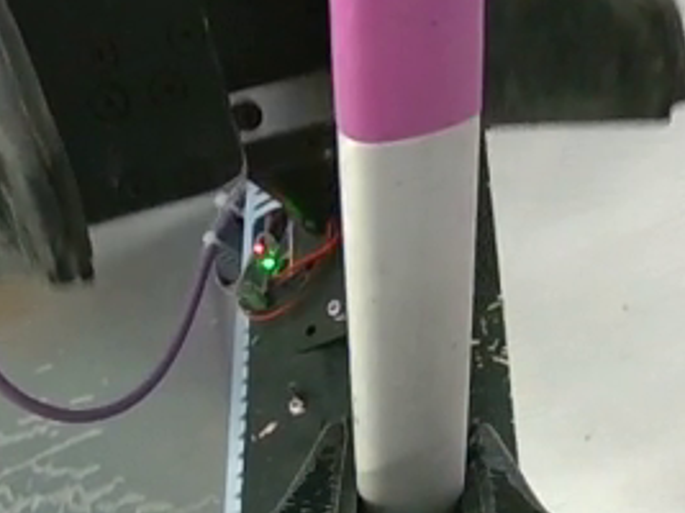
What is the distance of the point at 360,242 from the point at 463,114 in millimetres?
15

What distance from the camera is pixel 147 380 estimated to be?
594mm

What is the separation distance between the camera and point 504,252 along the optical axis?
477mm

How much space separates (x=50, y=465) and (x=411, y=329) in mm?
575

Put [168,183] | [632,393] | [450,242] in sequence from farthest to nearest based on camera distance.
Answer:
[632,393], [168,183], [450,242]

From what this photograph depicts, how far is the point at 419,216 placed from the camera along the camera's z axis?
0.282 feet

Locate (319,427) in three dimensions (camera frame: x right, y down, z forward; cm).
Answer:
(-1.1, 8.4, 49.0)

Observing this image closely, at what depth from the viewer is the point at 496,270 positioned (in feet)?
1.556

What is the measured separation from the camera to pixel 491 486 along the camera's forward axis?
112mm

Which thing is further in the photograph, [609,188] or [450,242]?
[609,188]

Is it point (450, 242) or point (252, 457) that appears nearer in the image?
point (450, 242)

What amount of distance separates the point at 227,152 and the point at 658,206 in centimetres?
30.3

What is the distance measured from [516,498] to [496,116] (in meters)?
0.064

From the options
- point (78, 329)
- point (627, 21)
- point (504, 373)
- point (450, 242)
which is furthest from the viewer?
point (78, 329)

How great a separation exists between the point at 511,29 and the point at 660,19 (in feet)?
0.100

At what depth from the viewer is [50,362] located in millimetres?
677

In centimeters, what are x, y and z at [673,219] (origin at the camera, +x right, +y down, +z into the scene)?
(14.3, -1.6, 42.4)

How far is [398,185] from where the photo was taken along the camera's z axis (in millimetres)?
84

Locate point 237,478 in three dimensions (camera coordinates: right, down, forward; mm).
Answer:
(-53, 114, 513)

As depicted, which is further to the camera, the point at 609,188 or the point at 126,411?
the point at 126,411

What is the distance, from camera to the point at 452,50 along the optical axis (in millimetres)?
78

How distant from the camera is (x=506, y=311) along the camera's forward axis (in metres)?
0.460
